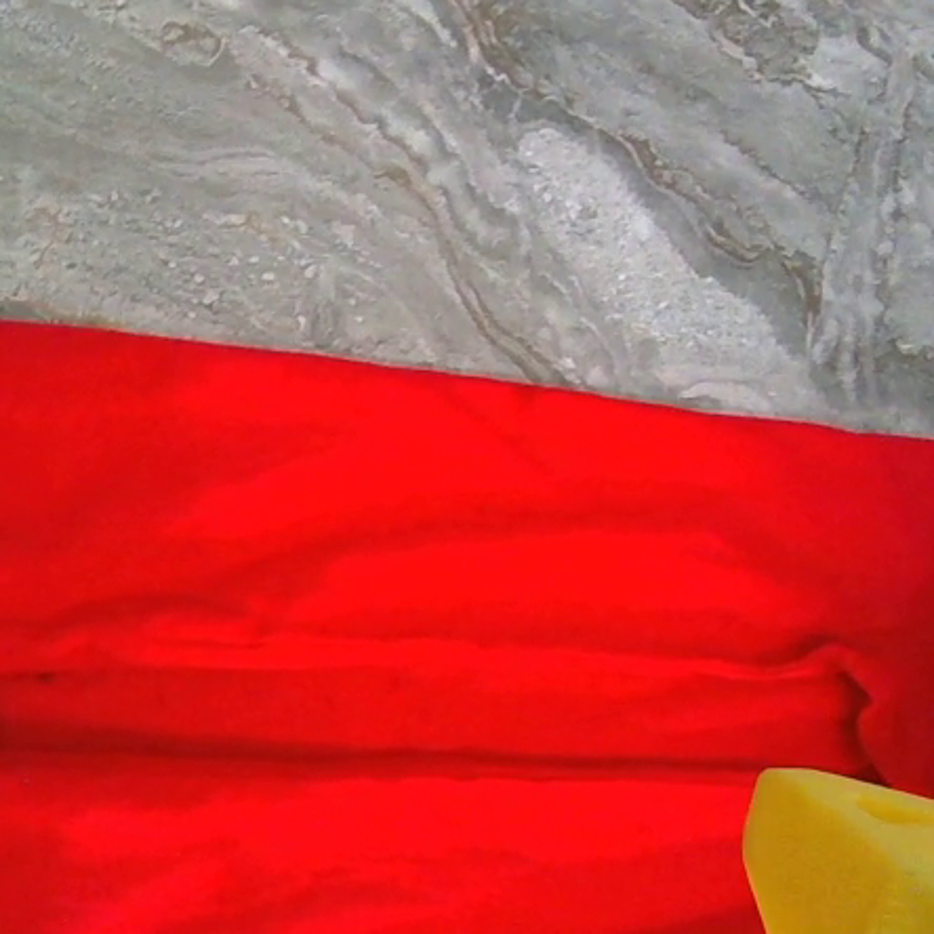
Is the robot's tool lined up with the red cloth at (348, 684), allowing 5 centimeters of error? Return a boolean. -> False
In gripper-forward terms, how far away is the red cloth from the tips? -> 15.8 centimeters
